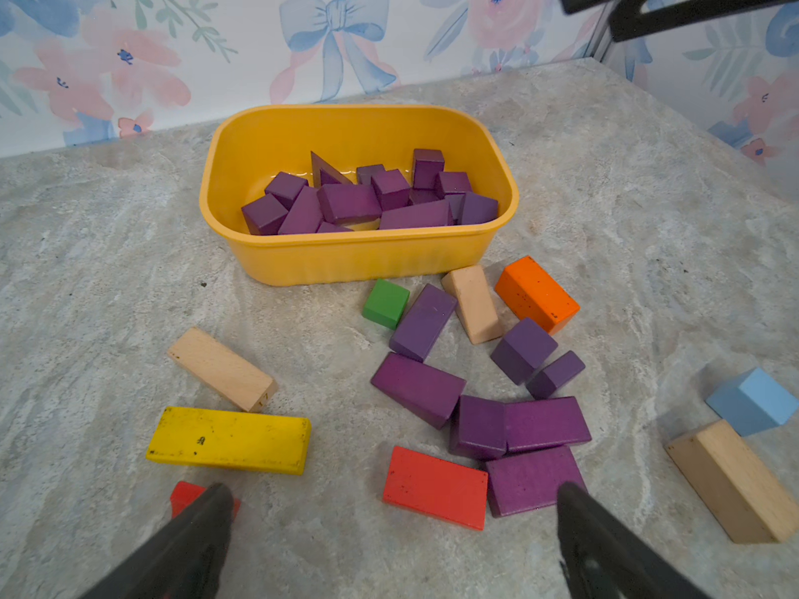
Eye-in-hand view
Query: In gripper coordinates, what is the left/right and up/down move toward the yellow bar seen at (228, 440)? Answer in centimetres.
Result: Aligning the claw with the yellow bar seen at (228, 440) in gripper coordinates takes 10.1cm to the left and 7.3cm down.
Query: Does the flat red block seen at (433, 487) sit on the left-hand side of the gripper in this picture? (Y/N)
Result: N
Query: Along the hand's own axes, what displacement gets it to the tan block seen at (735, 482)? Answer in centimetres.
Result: The TCP reaches the tan block seen at (735, 482) after a tool-frame translation of 20.4cm to the right, 9.2cm down and 7.2cm forward.
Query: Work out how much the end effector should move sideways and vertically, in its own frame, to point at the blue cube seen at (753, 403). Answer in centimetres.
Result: The sideways and vertical offset from the gripper's axis to the blue cube seen at (753, 403) is 24.7cm to the right and 7.3cm down.
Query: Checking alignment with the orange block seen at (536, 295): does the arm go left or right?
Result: Right.
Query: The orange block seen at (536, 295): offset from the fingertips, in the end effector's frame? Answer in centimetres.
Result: You'd move 11.0cm to the right, 2.6cm down and 17.6cm forward.
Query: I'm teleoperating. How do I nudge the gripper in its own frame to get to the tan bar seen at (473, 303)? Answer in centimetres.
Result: Using the gripper's own axes, the move from the fingertips to the tan bar seen at (473, 303) is 6.4cm to the right, 3.6cm down and 18.3cm forward.
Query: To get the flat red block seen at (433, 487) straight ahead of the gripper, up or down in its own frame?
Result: The gripper should go down.
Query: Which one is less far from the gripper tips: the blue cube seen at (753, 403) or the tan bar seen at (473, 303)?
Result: Go with the tan bar.
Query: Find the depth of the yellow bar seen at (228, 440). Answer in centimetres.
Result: 20.3cm or so.
